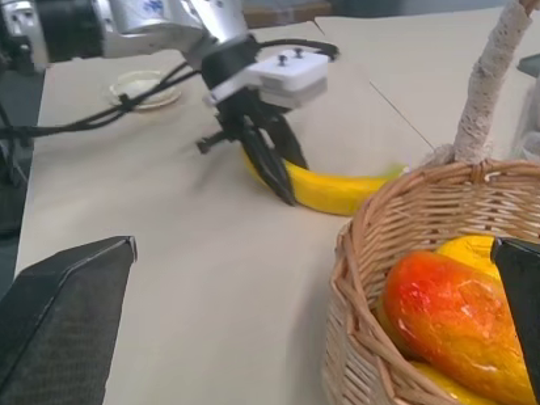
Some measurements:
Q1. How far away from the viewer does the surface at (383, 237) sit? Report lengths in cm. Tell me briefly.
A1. Relative to the camera, the surface at (383, 237) sits at a depth of 31.3 cm.

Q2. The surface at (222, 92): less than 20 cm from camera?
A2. no

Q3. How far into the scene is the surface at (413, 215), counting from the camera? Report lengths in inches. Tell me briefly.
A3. Seen from the camera, the surface at (413, 215) lies at a depth of 12.9 in.

